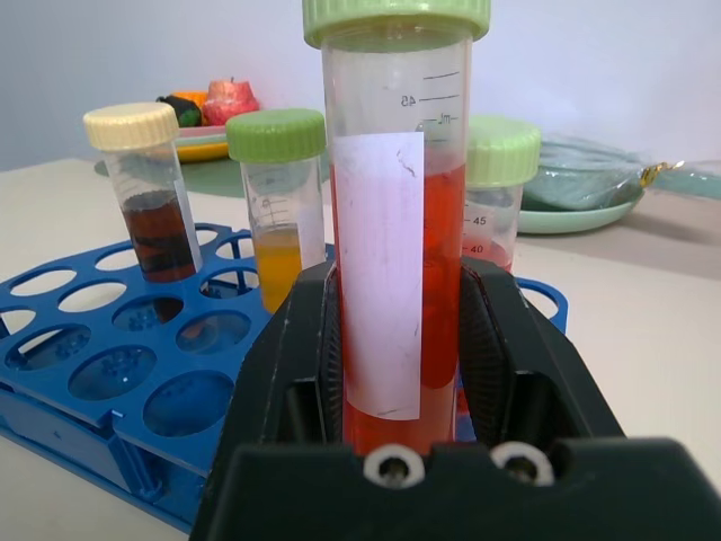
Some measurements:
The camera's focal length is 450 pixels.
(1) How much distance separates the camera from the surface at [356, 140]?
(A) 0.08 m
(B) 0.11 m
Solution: (A) 0.08 m
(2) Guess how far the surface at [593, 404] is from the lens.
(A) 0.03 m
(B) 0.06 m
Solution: (B) 0.06 m
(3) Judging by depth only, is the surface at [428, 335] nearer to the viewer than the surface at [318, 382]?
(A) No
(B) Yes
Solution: (A) No
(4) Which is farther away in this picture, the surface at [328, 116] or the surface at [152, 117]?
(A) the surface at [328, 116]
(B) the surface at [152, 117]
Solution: (B) the surface at [152, 117]
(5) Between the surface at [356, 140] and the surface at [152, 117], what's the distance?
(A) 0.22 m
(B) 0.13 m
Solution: (B) 0.13 m
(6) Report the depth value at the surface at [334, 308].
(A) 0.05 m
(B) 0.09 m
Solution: (B) 0.09 m
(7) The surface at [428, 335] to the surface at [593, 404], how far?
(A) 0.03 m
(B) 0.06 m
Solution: (A) 0.03 m
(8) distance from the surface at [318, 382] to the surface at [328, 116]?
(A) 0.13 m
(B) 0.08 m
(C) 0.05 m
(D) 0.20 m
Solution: (C) 0.05 m
